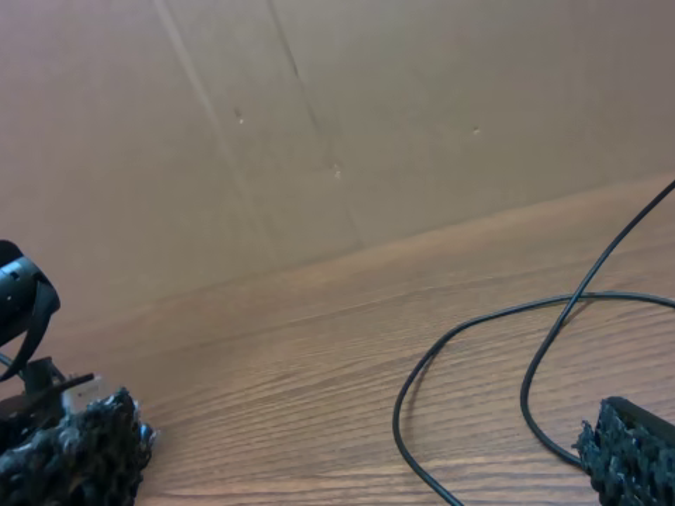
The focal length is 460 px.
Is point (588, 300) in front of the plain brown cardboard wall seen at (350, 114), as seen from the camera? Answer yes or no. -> yes
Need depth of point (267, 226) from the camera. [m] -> That's 0.690 m.
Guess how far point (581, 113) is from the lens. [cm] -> That's 52.4 cm.
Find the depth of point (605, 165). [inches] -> That's 21.4 in.
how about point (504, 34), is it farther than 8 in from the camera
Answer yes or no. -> yes
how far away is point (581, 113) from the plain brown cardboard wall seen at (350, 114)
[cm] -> 28.4 cm
